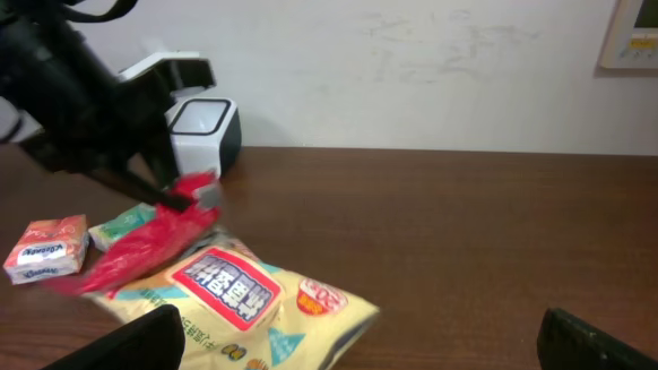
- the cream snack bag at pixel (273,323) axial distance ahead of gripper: 13 centimeters
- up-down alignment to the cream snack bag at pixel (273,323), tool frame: down 13 centimeters
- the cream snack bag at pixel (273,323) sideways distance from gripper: left 6 centimeters
